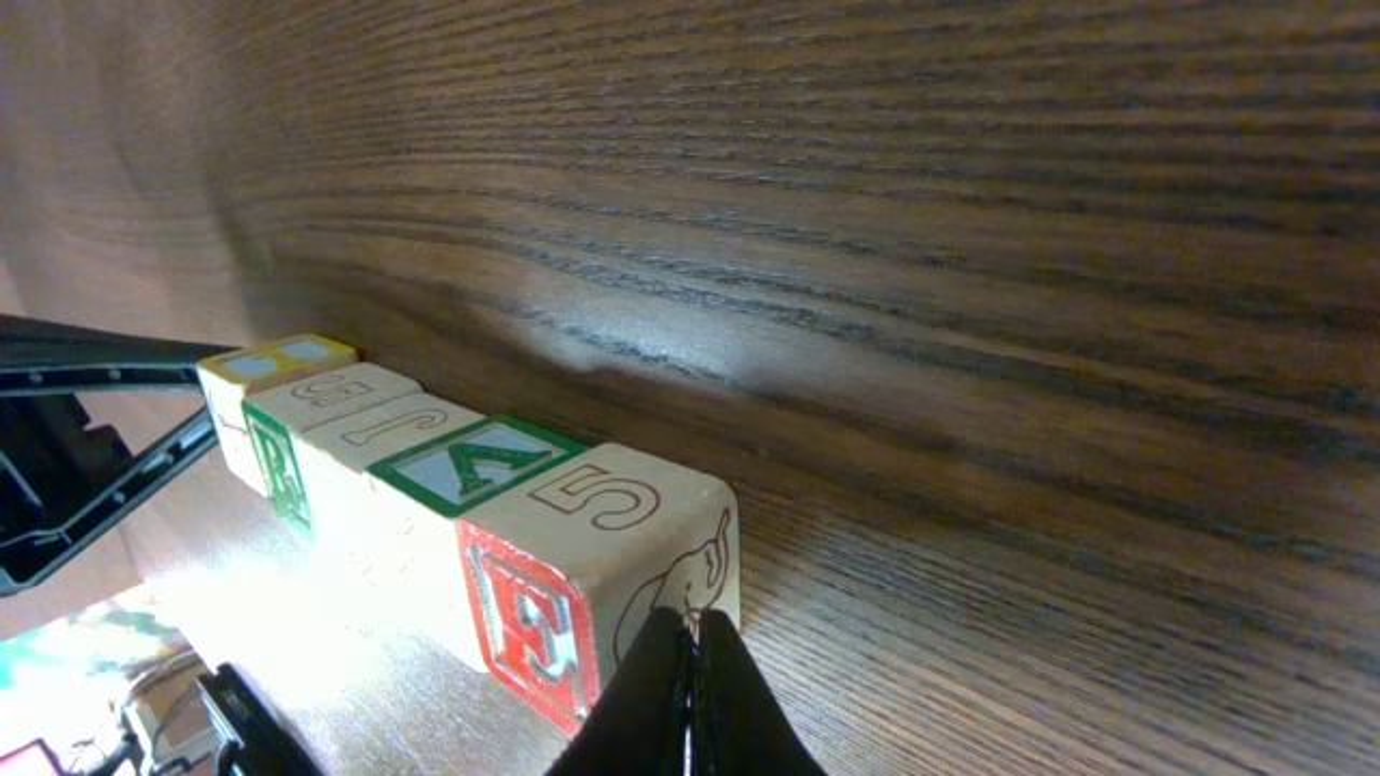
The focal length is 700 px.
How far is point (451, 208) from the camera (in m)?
0.133
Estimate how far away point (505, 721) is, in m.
0.196
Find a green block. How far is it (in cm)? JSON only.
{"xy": [270, 438], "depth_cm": 15.2}
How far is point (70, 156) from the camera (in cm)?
34.6
